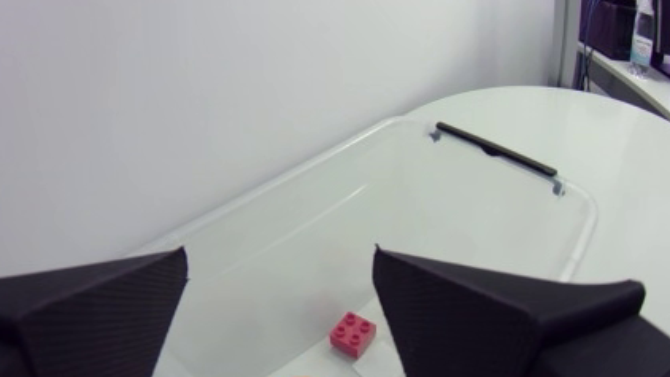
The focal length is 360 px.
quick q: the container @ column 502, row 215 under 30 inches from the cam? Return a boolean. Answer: true
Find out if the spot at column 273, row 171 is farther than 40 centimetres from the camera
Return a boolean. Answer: true
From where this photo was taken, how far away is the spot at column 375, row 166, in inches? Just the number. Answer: 11.6
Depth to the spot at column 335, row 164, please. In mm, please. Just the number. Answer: 267
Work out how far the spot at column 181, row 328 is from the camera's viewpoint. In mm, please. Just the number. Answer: 217
